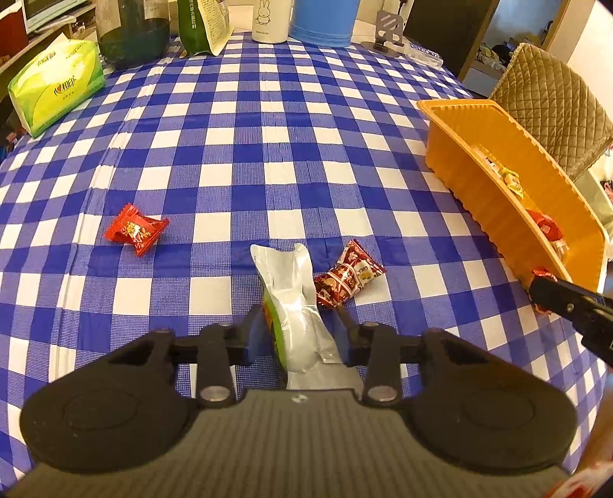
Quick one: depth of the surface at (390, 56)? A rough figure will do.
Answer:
49 cm.
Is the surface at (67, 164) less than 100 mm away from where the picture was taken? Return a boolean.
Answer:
False
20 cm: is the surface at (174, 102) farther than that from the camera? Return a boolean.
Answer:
True
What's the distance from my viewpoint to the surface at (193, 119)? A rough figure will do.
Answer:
28 cm.
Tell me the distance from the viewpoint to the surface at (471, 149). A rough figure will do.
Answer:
21 cm.
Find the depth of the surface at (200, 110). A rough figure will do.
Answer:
29 cm.
